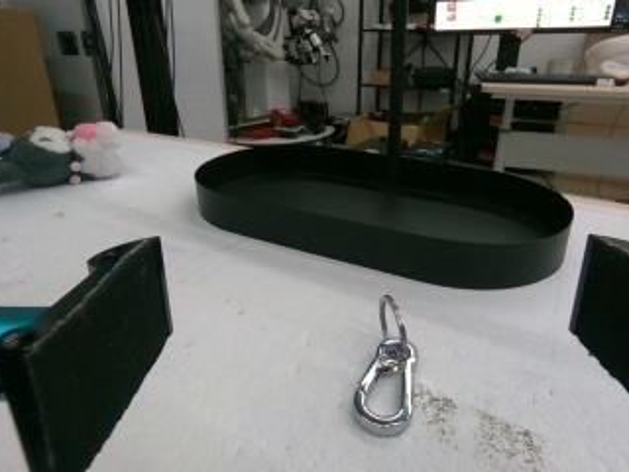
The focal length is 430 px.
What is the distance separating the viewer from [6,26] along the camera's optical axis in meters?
1.665

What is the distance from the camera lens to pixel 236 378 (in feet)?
0.607

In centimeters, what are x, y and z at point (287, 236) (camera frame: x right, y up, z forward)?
(-1.8, -0.1, 29.4)

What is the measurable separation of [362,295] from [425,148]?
170.3 cm

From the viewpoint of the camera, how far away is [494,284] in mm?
243

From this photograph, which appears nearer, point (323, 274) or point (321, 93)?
point (323, 274)

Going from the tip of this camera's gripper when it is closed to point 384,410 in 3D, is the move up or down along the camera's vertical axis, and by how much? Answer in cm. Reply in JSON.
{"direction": "down", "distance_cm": 6.1}

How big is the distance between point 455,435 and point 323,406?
51 mm

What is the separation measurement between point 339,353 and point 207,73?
2.702 metres

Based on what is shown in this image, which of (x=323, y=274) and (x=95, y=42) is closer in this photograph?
(x=323, y=274)

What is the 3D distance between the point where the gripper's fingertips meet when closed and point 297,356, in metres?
0.098

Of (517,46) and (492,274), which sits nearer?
(492,274)

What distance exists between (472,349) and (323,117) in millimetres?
3341

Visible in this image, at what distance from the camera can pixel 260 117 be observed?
126.73 inches

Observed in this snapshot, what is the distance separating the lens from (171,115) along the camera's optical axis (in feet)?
4.903

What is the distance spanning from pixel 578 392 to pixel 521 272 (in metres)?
0.082

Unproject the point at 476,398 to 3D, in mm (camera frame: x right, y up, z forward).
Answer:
(66, -66, 172)

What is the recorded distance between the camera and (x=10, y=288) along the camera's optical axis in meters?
0.254

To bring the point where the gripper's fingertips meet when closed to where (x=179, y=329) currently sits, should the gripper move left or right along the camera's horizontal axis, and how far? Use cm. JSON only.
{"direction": "left", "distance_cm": 7.9}

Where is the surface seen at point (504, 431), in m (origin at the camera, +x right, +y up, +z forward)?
(0.071, -0.073, 0.157)

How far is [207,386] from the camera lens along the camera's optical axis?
181 millimetres

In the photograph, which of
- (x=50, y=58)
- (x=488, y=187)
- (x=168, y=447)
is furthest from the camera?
(x=50, y=58)

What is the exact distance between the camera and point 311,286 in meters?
0.253

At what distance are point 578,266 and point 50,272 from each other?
13.17 inches

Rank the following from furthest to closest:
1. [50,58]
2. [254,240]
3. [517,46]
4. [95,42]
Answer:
[50,58] → [517,46] → [95,42] → [254,240]

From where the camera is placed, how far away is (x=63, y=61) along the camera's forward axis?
85.03 inches

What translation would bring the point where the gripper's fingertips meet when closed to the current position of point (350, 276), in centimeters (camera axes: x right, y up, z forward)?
(1.1, -1.6, 14.9)
